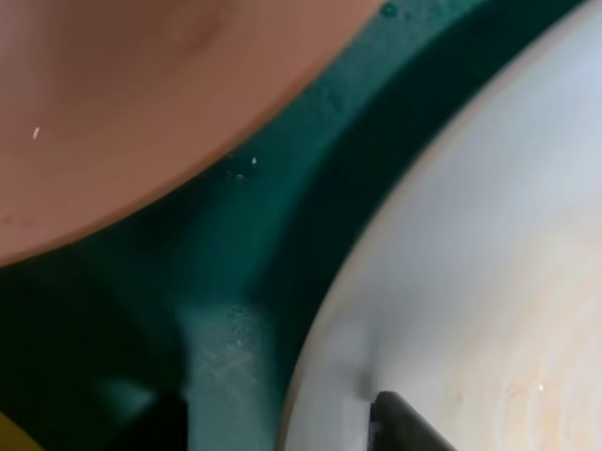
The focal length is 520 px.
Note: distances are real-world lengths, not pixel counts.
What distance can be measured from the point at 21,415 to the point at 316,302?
0.199ft

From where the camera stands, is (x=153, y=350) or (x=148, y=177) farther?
(x=153, y=350)

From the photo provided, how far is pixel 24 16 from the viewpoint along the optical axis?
0.074 meters

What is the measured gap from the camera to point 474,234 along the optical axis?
9.6cm

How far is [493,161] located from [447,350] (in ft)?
0.125

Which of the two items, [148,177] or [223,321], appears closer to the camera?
[148,177]

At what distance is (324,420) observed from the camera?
0.337ft

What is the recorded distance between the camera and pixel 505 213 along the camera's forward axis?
0.314 feet

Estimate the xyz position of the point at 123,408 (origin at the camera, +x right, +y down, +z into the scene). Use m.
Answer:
(-0.035, 0.036, 0.099)

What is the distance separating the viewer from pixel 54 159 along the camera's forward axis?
7.4 cm

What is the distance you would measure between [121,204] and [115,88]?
0.070 feet

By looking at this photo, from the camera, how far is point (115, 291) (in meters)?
0.091

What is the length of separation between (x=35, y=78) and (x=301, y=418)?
77mm

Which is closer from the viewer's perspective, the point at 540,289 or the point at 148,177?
the point at 148,177

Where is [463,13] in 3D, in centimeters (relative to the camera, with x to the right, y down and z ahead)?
(2.6, -3.4, 8.4)

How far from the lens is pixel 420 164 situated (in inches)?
3.55

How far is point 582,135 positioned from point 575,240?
2.0 cm

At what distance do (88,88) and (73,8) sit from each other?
0.011 metres

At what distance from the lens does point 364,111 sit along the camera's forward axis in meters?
0.087

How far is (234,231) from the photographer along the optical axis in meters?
0.089

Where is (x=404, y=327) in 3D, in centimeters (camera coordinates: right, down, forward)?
(2.0, 2.0, 10.0)
